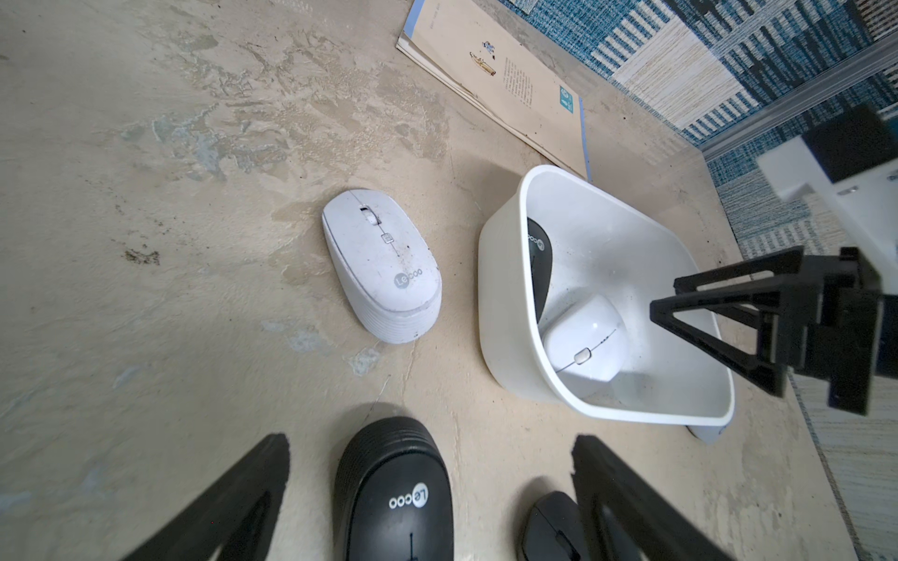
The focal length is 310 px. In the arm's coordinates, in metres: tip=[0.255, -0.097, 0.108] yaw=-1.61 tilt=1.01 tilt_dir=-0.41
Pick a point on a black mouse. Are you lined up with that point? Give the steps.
Black mouse: at (391, 485)
Spot straight below the gripper: (356, 442)
Error right in the image ~ 0.014 m
Error up in the image ~ -0.017 m
Image right, in the arm's axes = (cos(yaw), sin(yaw)) = (cos(-1.61), sin(-1.61)) = (-0.039, -0.999)
Image up, in the arm's axes = (-sin(yaw), cos(yaw)) = (0.999, -0.039)
Move = error right * image right + error up * image up = 0.014 * (-0.039, -0.999) + (-0.017) * (0.999, -0.039) = (-0.018, -0.013) m
Target = tip + move = (0.255, -0.097) + (-0.018, -0.013) = (0.237, -0.110) m
Length of the move = sqrt((-0.018)**2 + (-0.013)**2) = 0.022 m
Lined up (within 0.02 m)? 0.022 >= 0.02, so no
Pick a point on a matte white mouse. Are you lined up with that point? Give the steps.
Matte white mouse: at (388, 271)
Spot straight below the gripper: (356, 442)
Error right in the image ~ 0.004 m
Error up in the image ~ 0.082 m
Image right, in the arm's axes = (cos(yaw), sin(yaw)) = (cos(-1.61), sin(-1.61)) = (-0.039, -0.999)
Image up, in the arm's axes = (-sin(yaw), cos(yaw)) = (0.999, -0.039)
Move = error right * image right + error up * image up = 0.004 * (-0.039, -0.999) + 0.082 * (0.999, -0.039) = (0.082, -0.007) m
Target = tip + move = (0.255, -0.097) + (0.082, -0.007) = (0.337, -0.104) m
Length of the move = sqrt(0.082**2 + (-0.007)**2) = 0.082 m
Lined up (within 0.02 m)? 0.082 >= 0.02, so no
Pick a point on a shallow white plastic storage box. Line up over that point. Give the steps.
Shallow white plastic storage box: at (619, 254)
Spot straight below the gripper: (356, 442)
Error right in the image ~ 0.256 m
Error up in the image ~ 0.159 m
Image right, in the arm's axes = (cos(yaw), sin(yaw)) = (cos(-1.61), sin(-1.61)) = (-0.039, -0.999)
Image up, in the arm's axes = (-sin(yaw), cos(yaw)) = (0.999, -0.039)
Move = error right * image right + error up * image up = 0.256 * (-0.039, -0.999) + 0.159 * (0.999, -0.039) = (0.149, -0.262) m
Target = tip + move = (0.255, -0.097) + (0.149, -0.262) = (0.404, -0.359) m
Length of the move = sqrt(0.149**2 + (-0.262)**2) = 0.301 m
Lined up already (within 0.02 m)? 0.301 >= 0.02, so no
